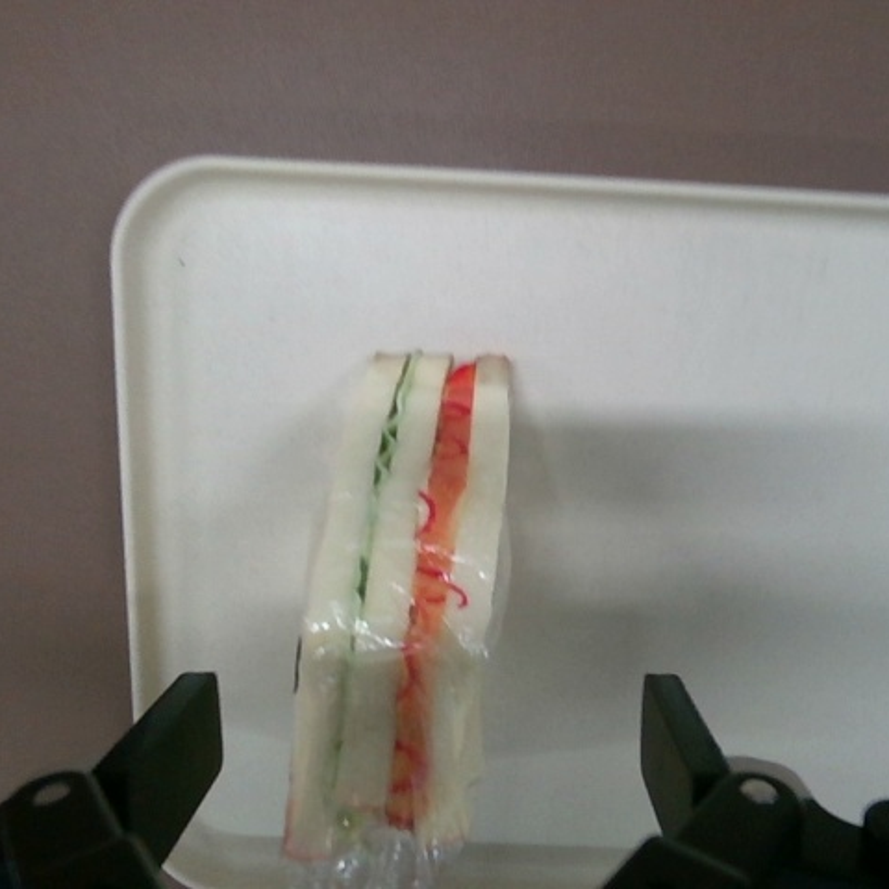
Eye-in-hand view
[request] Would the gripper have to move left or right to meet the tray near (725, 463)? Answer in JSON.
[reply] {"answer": "right"}
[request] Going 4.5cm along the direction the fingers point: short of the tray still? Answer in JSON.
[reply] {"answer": true}
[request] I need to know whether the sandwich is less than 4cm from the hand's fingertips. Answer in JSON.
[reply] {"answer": true}
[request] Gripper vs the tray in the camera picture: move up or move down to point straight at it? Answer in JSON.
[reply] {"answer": "up"}
